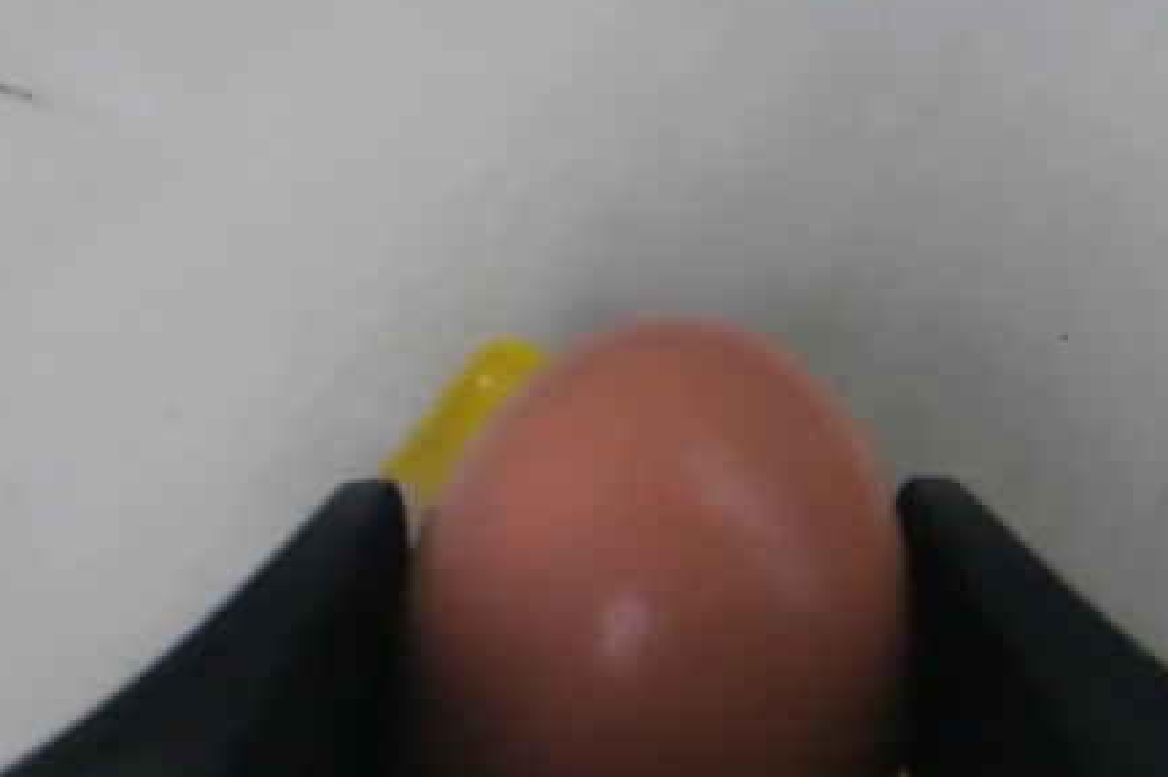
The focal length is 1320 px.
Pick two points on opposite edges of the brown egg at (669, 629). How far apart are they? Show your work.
Actual size ~ 3.9 cm
Edges: (408, 629), (904, 629)
Apparent size = 904 - 408 = 496 px
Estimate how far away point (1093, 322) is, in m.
0.249
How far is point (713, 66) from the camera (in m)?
0.277
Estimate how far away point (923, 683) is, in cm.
10.7
